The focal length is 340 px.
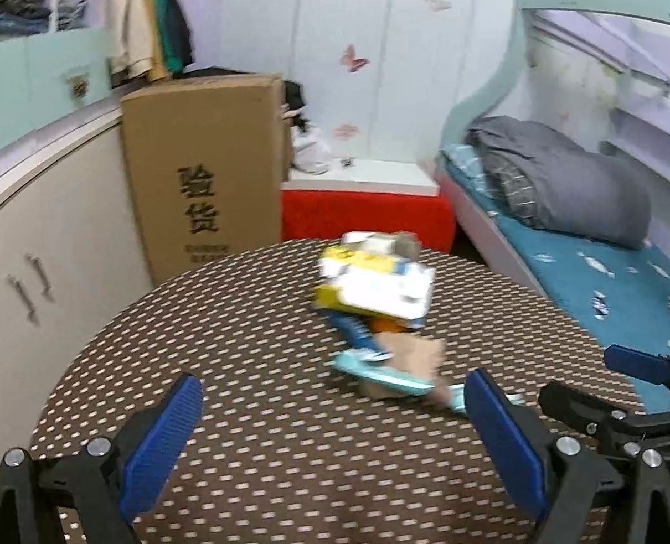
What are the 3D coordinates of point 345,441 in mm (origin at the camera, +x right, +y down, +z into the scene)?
(7, 117, 214)

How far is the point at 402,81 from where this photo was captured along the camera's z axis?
1384 millimetres

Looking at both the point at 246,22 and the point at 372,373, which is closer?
the point at 372,373

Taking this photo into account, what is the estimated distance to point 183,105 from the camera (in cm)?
74.3

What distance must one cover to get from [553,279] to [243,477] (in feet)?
3.330

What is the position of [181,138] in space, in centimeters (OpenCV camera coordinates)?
(-41.2, -36.1, 80.0)

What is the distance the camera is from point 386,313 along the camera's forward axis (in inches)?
10.74

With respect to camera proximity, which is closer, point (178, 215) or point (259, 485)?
point (259, 485)

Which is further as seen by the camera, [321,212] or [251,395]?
[321,212]

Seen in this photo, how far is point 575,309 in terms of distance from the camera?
30.61 inches

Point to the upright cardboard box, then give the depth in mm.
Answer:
(206,175), 880 mm

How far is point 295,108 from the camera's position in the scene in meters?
1.283

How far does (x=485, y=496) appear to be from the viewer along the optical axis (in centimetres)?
17.9

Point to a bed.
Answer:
[633, 288]

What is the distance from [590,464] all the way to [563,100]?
2078 mm

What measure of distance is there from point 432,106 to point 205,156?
1139 millimetres

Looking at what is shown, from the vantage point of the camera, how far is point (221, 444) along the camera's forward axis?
0.201m

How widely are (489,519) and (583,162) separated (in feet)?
4.921

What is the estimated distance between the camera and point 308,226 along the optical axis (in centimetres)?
140.2

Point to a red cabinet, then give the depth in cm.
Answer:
[367, 218], 141.0 cm
